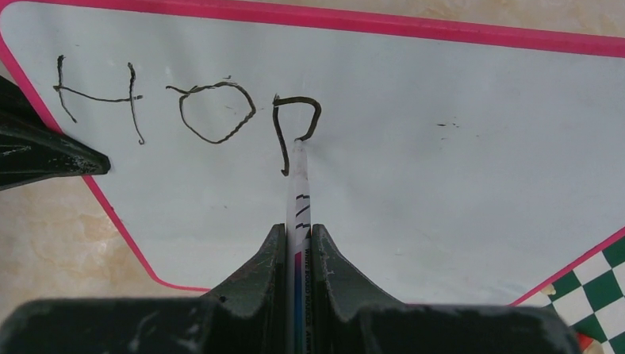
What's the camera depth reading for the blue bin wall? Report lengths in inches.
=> I can't spot any blue bin wall.
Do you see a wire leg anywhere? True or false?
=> false
